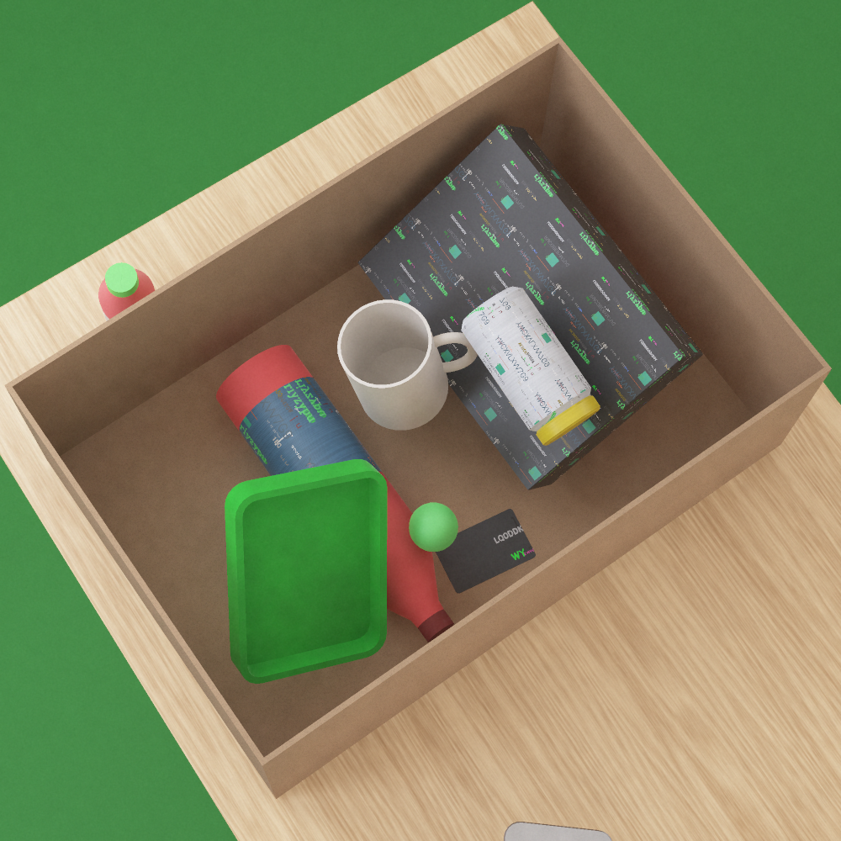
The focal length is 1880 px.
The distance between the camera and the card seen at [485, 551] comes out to 5.9 ft.
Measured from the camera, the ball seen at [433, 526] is 5.6 ft away.
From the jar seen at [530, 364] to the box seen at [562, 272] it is 0.4 ft.
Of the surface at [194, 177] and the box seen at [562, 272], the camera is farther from the surface at [194, 177].
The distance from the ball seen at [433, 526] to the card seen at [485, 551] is 0.4 ft.
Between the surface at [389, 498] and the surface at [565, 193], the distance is 1.1 ft.
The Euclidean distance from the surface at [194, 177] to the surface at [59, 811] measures 3.3 ft.
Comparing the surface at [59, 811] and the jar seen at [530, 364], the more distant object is the surface at [59, 811].
